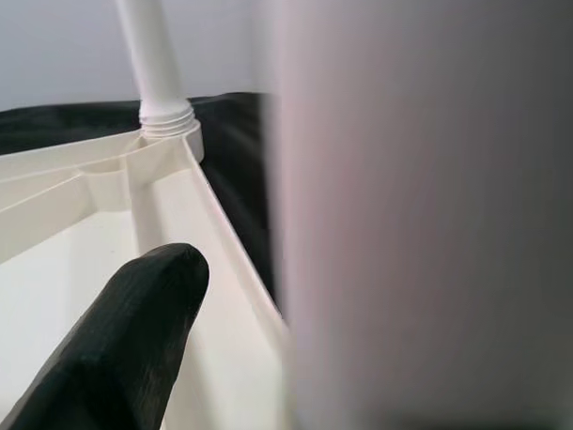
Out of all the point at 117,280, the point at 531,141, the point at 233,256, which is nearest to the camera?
the point at 531,141

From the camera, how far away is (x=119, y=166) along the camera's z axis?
0.27m

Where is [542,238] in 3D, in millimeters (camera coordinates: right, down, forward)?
(35, 3, 53)

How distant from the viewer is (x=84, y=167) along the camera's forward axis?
273 millimetres

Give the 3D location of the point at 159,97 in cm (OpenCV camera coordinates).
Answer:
(-9.4, -8.7, 27.8)

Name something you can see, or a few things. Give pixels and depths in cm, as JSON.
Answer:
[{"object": "leg", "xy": [423, 215], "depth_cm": 6.0}]

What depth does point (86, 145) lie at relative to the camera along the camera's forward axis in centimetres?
28.1

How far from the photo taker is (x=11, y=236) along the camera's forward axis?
229mm

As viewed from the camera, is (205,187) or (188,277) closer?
(188,277)

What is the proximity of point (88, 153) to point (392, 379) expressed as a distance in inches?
11.04

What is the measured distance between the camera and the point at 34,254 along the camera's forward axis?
218 mm

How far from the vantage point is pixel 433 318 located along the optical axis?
62 mm

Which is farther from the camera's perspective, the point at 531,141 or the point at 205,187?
the point at 205,187

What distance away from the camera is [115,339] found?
6.1 cm

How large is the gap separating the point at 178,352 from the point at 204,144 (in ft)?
0.94

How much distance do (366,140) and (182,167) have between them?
23.8cm

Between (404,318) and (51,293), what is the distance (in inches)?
7.34

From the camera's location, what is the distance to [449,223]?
0.189ft
